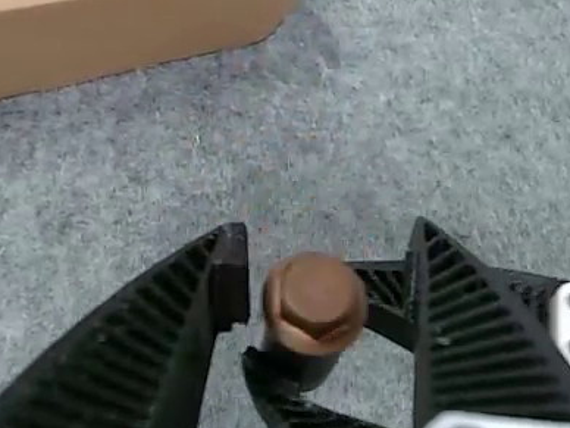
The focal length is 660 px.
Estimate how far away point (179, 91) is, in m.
0.322
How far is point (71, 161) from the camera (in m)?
0.289
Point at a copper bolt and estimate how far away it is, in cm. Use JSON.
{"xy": [313, 294], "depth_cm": 13.1}
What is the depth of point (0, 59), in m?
0.252
